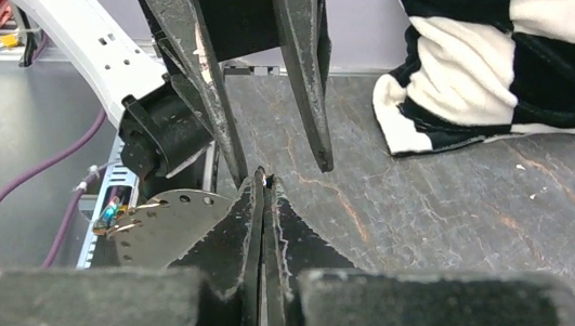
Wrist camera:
Which one is more in the foreground, pixel (x=192, y=8) or pixel (x=388, y=13)?
pixel (x=192, y=8)

Which one is farther, camera-wise: pixel (x=354, y=209) or pixel (x=408, y=69)?
pixel (x=408, y=69)

What's the depth to pixel (x=57, y=134)? Report lengths in millimetres.
586 millimeters

Distance of pixel (x=513, y=234) from the lens? Report lengths in millimetres.
530 millimeters

How distant is pixel (x=388, y=13) from pixel (x=396, y=173)? Report lengths in millimetres.
272 millimeters

Please estimate how far pixel (x=354, y=209) lies from pixel (x=408, y=69). Report lengths in millimetres.
228 millimeters

